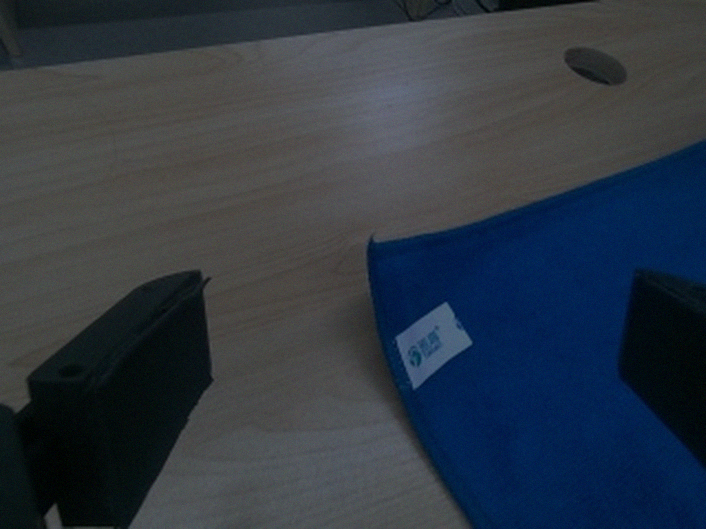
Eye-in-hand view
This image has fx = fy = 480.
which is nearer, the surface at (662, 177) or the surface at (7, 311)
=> the surface at (7, 311)
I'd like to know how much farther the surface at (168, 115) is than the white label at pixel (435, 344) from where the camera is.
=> approx. 6.9 centimeters
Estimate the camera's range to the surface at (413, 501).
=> approx. 16.3 centimeters
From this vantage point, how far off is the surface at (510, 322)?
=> approx. 20.9 centimeters
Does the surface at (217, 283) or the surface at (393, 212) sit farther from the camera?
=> the surface at (393, 212)
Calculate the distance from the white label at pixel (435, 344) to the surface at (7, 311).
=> approx. 16.6 centimeters
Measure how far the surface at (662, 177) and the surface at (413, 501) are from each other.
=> approx. 24.3 centimeters
